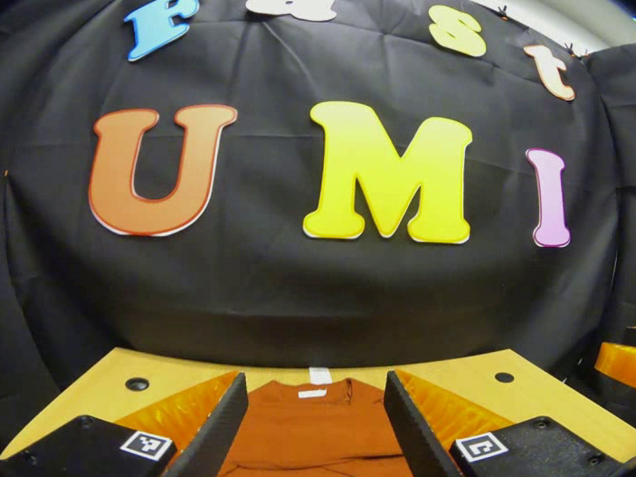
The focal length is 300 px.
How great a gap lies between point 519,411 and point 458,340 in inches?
9.65

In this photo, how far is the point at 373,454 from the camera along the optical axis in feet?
0.913

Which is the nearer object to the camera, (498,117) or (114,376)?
(114,376)

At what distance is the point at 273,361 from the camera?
54.1 centimetres

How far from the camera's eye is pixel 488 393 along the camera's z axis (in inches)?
16.36

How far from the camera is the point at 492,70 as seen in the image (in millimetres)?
533

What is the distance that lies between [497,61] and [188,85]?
0.781 meters

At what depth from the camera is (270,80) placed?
0.479 m

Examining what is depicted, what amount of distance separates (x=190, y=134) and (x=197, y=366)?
52.3cm

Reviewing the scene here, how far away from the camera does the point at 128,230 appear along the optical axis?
1.456ft

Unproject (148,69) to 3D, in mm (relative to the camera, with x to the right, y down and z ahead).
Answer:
(-373, -430, 452)

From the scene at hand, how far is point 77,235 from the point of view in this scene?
0.425 m

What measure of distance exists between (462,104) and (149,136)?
2.126ft

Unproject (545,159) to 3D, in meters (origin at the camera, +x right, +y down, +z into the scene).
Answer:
(0.571, -0.238, 0.542)

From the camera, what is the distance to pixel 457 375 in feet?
1.649

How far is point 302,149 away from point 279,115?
0.090m

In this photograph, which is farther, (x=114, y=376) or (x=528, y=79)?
(x=528, y=79)

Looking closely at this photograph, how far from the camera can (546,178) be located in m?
0.540

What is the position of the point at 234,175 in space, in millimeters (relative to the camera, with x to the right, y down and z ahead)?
(-144, -126, 477)

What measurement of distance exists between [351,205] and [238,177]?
203mm

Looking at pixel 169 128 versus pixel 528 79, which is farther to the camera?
pixel 528 79
